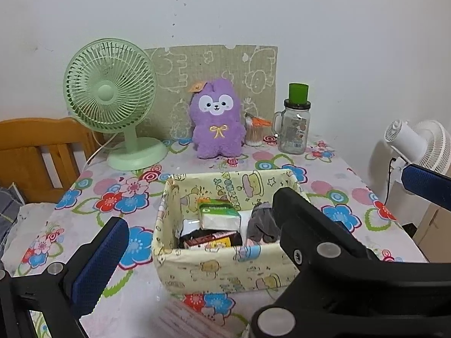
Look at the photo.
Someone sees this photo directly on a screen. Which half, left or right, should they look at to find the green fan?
Left.

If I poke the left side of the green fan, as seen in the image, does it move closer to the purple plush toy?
Yes.

